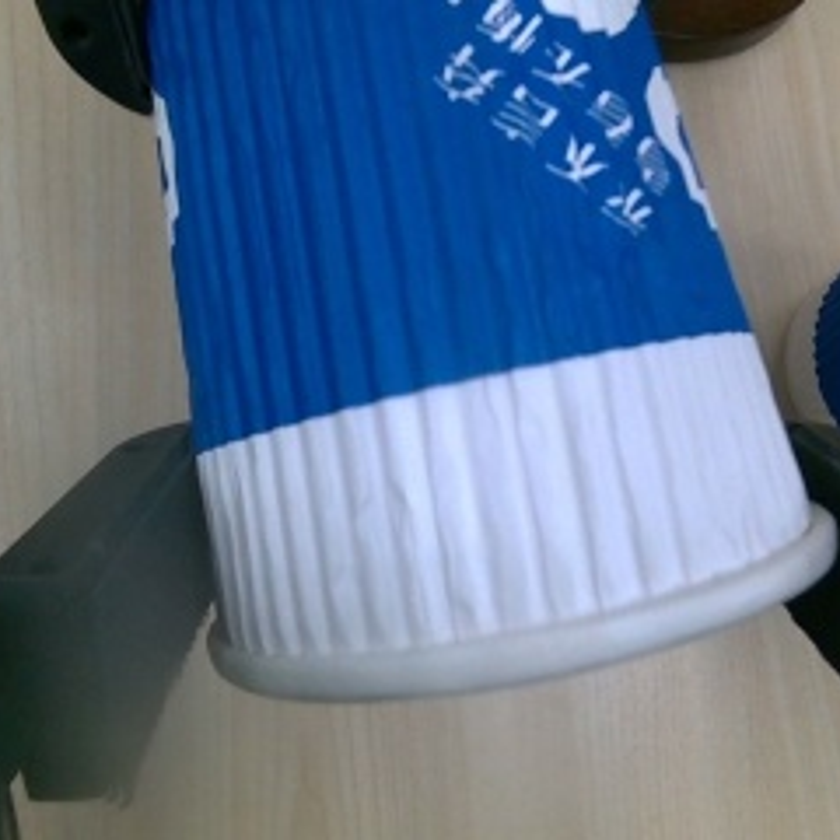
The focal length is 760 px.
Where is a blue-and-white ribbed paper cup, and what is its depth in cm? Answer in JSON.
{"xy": [502, 488], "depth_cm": 5.7}
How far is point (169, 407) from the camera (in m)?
0.188
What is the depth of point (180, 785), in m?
0.178
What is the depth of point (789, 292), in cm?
21.1
